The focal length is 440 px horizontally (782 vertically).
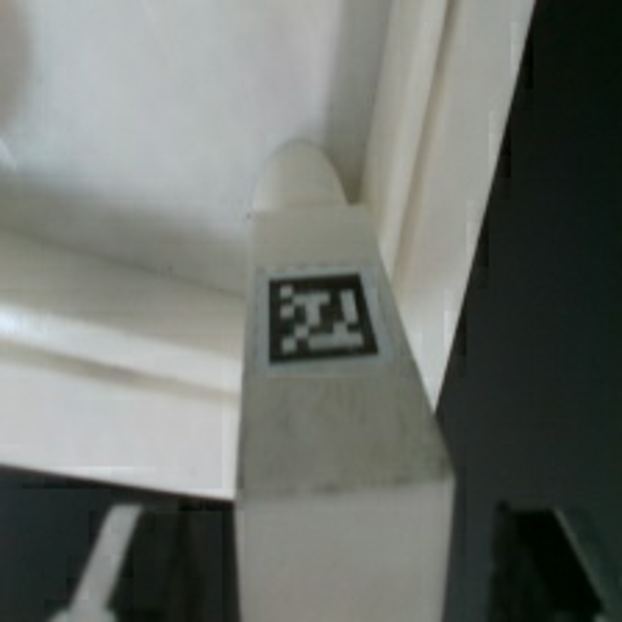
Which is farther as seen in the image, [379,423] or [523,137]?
[523,137]

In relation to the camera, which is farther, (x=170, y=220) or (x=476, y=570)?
(x=476, y=570)

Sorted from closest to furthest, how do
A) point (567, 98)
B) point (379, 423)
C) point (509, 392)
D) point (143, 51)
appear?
point (379, 423), point (143, 51), point (567, 98), point (509, 392)

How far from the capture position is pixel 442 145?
0.403 ft

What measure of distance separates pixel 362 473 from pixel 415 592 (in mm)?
14

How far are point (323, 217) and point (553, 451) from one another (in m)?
0.15

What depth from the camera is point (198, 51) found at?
0.437 feet

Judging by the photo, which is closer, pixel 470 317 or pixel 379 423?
pixel 379 423

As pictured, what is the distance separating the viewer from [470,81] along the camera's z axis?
119mm

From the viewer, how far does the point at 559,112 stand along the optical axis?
0.16 meters

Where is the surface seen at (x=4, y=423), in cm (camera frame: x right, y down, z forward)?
(-8.6, 1.8, 12.1)

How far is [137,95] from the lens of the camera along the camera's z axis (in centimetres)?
13.3

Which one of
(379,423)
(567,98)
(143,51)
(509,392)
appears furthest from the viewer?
(509,392)

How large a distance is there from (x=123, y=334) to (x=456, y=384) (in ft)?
0.42

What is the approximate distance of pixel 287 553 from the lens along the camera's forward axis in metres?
0.06

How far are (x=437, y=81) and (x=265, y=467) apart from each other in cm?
8.5

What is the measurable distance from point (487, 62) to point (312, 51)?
0.170 feet

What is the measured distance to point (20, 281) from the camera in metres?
0.12

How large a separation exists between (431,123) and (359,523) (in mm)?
81

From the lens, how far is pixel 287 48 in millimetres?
137

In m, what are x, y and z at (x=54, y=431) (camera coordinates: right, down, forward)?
(-0.074, 0.020, 0.124)

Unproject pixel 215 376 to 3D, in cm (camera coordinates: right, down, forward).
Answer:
(-3.0, 1.2, 13.0)

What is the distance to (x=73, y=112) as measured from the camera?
0.432ft
